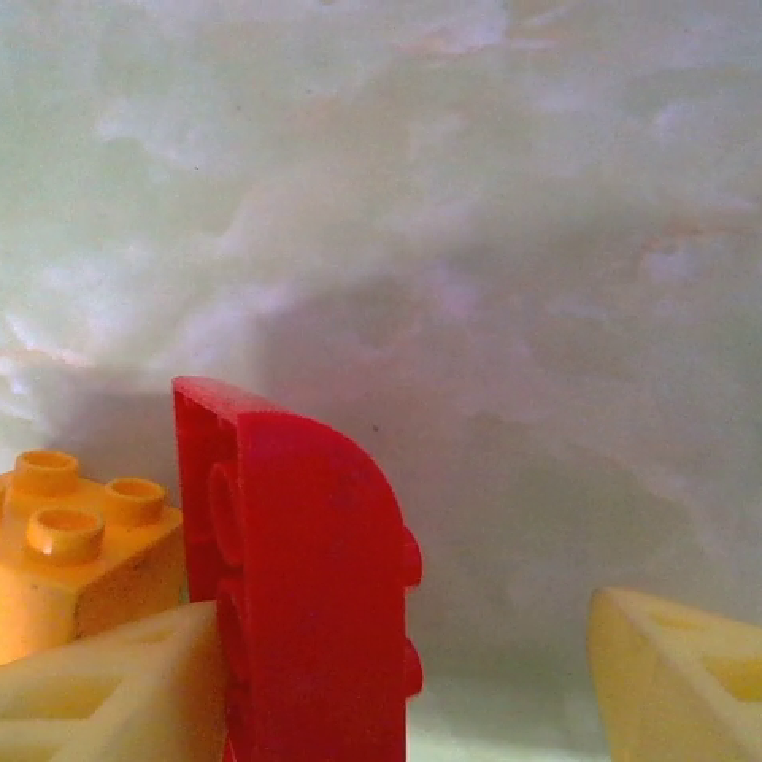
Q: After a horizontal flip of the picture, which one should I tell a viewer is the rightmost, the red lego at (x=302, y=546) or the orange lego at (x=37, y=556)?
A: the orange lego
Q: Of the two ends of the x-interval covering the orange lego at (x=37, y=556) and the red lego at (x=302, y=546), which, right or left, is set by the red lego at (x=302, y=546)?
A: right
